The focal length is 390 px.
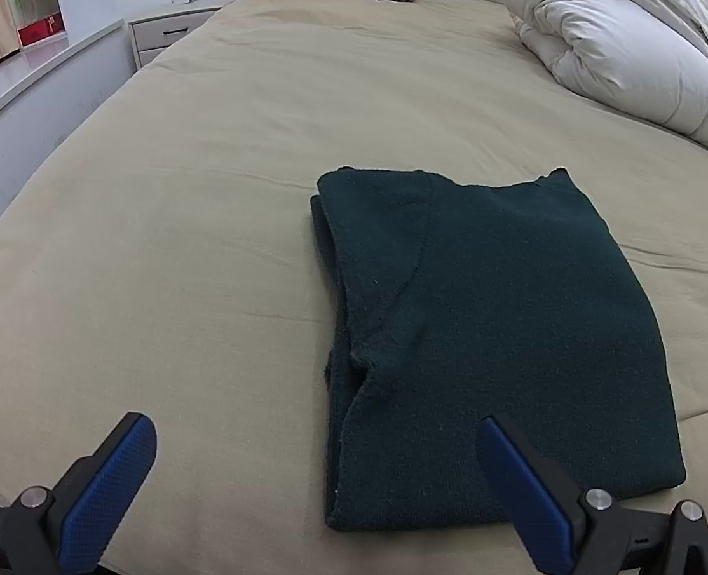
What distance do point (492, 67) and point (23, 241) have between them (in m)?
0.776

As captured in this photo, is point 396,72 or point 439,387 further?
point 396,72

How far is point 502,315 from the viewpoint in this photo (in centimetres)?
24.6

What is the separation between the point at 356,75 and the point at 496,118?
0.671ft

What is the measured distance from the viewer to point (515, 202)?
32.0 cm

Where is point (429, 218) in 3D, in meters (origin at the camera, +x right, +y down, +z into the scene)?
(0.060, -0.054, 0.299)

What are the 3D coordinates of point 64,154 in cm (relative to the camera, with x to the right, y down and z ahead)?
(-34.3, -16.7, 35.4)

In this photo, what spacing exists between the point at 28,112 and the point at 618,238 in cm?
161.8

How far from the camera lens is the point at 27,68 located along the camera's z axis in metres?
0.952

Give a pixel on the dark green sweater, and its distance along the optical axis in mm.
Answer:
(492, 344), 231 mm

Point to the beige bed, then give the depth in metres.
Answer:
(161, 217), 0.285 metres

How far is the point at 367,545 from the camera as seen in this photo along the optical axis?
157 mm

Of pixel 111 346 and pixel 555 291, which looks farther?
pixel 555 291

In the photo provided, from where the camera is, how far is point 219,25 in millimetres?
737

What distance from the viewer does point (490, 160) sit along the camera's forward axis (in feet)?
1.243

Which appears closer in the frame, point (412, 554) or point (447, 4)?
point (412, 554)

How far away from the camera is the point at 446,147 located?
38.5 centimetres

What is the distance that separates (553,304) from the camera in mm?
254

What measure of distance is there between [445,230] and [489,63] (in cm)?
56.8
